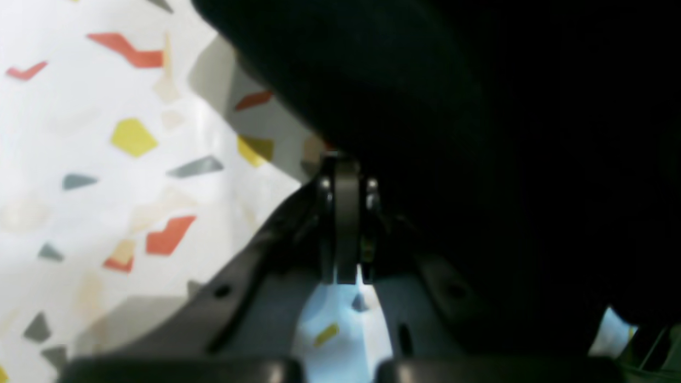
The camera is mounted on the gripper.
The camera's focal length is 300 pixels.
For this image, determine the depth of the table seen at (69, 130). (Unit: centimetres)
That's 9.0 cm.
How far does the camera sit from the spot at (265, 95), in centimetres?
About 10.9 cm from the camera.
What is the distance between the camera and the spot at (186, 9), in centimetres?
Close to 10.1 cm.
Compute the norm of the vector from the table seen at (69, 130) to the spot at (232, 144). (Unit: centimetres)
Looks like 4.7 cm.
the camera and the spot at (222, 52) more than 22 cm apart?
Nope
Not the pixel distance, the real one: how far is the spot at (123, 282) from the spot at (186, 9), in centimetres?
About 9.3 cm, straight-line.
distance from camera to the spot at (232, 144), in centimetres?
Close to 10.6 cm.
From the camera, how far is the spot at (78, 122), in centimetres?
9.1 cm from the camera.
